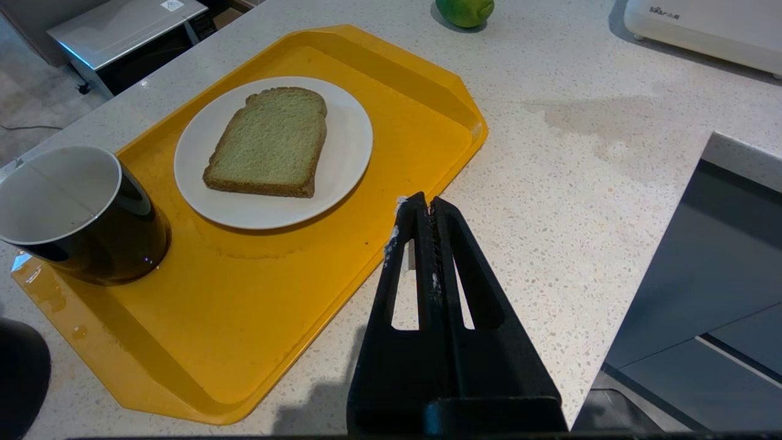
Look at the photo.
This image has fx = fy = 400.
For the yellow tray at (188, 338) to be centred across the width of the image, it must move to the right.
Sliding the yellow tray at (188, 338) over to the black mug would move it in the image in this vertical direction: up.
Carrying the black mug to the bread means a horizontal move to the right in the frame.
